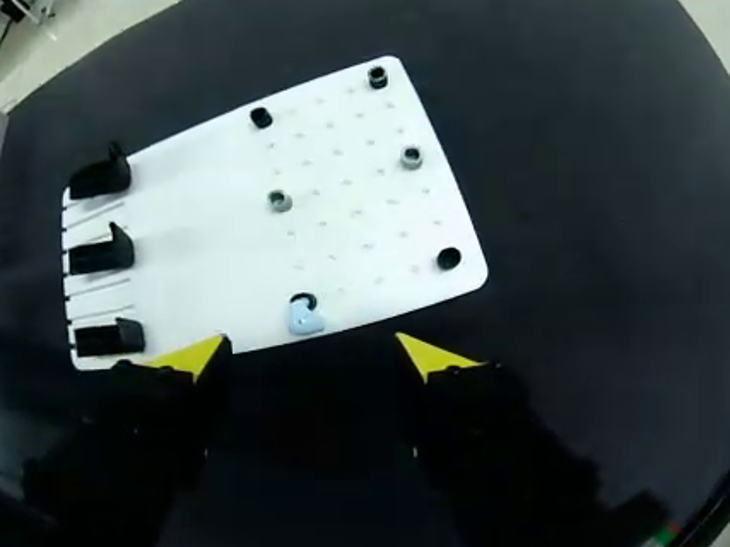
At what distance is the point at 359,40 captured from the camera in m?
0.22

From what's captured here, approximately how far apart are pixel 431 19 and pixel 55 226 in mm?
365

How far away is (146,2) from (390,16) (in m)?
1.94

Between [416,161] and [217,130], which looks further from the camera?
[217,130]

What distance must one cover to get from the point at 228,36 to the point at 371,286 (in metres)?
0.23

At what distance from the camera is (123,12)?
1237 mm

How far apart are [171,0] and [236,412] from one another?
192.1cm

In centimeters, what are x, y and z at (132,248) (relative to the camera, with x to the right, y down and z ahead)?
(-15.6, -1.2, 20.8)

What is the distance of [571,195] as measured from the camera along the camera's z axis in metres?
0.20

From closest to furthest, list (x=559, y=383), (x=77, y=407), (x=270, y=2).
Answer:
(x=559, y=383)
(x=77, y=407)
(x=270, y=2)

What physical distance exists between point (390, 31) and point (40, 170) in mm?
364

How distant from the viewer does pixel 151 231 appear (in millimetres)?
215

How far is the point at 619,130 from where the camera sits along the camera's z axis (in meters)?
0.20

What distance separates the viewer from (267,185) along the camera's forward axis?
0.689ft

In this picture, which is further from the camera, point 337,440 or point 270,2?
point 270,2

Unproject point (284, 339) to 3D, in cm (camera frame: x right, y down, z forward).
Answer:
(-4.4, 3.8, 19.9)

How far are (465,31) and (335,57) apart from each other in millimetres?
100

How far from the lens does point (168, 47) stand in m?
0.24

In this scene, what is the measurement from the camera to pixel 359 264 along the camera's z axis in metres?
0.20

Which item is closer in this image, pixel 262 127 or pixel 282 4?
pixel 262 127

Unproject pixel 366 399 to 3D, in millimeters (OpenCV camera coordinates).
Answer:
(2, 70, 194)

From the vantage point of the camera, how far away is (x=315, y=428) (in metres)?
0.19

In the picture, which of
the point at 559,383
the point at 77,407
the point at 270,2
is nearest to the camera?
the point at 559,383
